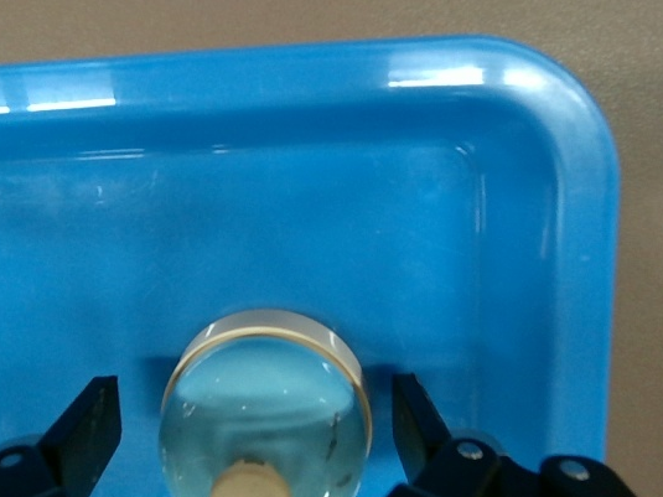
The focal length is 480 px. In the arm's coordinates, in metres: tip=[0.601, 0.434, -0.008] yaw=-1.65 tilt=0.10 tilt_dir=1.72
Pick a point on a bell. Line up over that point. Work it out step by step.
Bell: at (265, 407)
Going straight down, the gripper lands at: (255, 384)
Gap right in the image ≈ 0.010 m
Gap up in the image ≈ 0.016 m (measured in the arm's xy plane; from this camera angle, the point appears below the landing spot)
Image right, in the arm's axes = (cos(yaw), sin(yaw)) = (cos(-1.65), sin(-1.65)) = (-0.079, -0.997)
Image up, in the arm's axes = (-sin(yaw), cos(yaw)) = (0.997, -0.079)
Move = gap right × image right + gap up × image up = 0.010 × (-0.079, -0.997) + 0.016 × (0.997, -0.079) = (0.015, -0.011) m
Target = tip + move = (0.601, 0.434) + (0.015, -0.011) = (0.616, 0.423) m
Length of the move = √(0.015² + (-0.011)²) = 0.019 m
Already lined up (within 0.02 m)? 0.019 < 0.02, so yes
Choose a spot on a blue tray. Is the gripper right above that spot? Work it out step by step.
Blue tray: at (259, 96)
Going straight down, the gripper lands at: (255, 384)
Gap right in the image ≈ 0.010 m
Gap up in the image ≈ 0.093 m
Image right, in the arm's axes = (cos(yaw), sin(yaw)) = (cos(-1.65), sin(-1.65)) = (-0.079, -0.997)
Image up, in the arm's axes = (-sin(yaw), cos(yaw)) = (0.997, -0.079)
Move = gap right × image right + gap up × image up = 0.010 × (-0.079, -0.997) + 0.093 × (0.997, -0.079) = (0.092, -0.017) m
Target = tip + move = (0.601, 0.434) + (0.092, -0.017) = (0.693, 0.417) m
Length of the move = √(0.092² + (-0.017)²) = 0.094 m
Lined up (within 0.02 m)? 0.094 ≥ 0.02, so no
